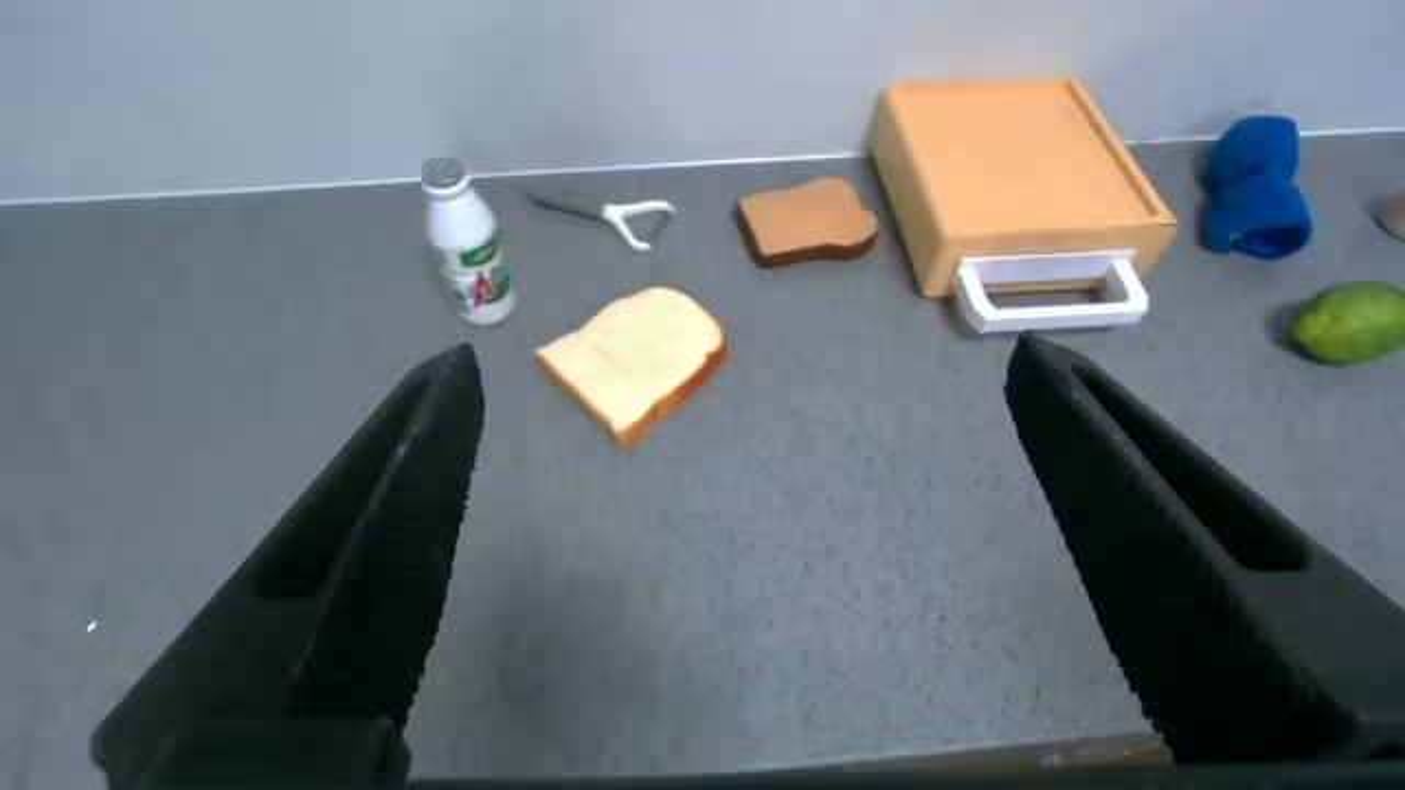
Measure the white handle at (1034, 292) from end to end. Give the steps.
True size ≈ 15.3 cm
Opposite edges: (958, 296), (1142, 287)
Size in pixels = √((1142 − 958)² + (296 − 287)²) = 184 px
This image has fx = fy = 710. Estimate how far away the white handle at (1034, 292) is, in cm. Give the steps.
Distance = focal length × true size ÷ size in pixels = 710 × 15.3 ÷ 184 = 59.0 cm
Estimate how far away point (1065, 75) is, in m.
0.693
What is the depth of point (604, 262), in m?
0.654
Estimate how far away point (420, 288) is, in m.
0.636
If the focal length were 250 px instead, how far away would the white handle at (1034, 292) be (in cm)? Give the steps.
Distance = focal length × true size ÷ size in pixels = 250 × 15.3 ÷ 184 = 20.8 cm
